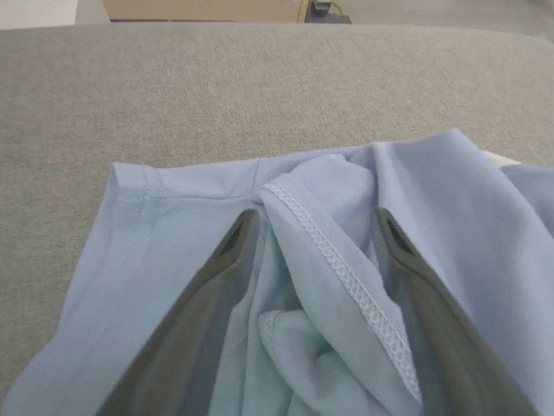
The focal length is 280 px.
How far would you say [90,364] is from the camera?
0.432 ft

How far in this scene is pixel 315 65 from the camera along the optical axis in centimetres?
23.2

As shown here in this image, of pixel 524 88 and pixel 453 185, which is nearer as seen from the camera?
pixel 453 185

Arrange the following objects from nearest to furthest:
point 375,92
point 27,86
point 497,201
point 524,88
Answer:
point 497,201, point 27,86, point 375,92, point 524,88

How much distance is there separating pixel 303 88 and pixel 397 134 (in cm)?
8.3

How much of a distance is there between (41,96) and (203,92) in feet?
0.330

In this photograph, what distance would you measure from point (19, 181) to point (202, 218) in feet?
0.344

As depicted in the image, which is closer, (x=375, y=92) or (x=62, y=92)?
(x=62, y=92)

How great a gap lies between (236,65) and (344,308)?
0.197m

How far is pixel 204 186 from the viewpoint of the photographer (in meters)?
0.157

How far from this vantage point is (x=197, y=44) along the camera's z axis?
0.225m

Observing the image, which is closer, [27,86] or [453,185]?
[453,185]

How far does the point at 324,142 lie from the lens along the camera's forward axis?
0.657 feet

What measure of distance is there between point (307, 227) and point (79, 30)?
23.8 centimetres

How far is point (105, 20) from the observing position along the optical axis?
649mm

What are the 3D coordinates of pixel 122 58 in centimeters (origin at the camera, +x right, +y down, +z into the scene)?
(-11.2, -10.9, 20.8)

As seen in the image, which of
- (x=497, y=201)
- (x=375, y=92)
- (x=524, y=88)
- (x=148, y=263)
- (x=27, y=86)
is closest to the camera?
(x=497, y=201)

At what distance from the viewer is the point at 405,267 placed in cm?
7.7

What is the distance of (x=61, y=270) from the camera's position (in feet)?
0.486

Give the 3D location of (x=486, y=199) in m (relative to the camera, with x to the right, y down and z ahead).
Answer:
(0.093, -0.004, 0.115)

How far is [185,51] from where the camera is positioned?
21.9 cm

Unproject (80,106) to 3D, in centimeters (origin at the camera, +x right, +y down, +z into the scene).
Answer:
(-12.5, -6.5, 18.6)

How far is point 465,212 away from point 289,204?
0.081 meters
